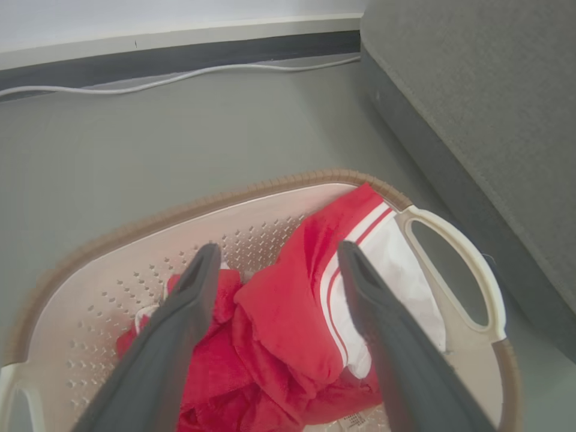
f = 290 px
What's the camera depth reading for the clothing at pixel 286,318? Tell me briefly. Roughly 21.2 centimetres.
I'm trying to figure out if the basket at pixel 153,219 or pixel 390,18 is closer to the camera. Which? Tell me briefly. Going with the basket at pixel 153,219.
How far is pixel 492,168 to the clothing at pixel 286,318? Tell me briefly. About 25.9 centimetres apart.
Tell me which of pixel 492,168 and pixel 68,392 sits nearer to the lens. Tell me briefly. Going with pixel 68,392.
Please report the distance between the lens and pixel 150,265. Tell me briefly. Its depth is about 22.3 centimetres.
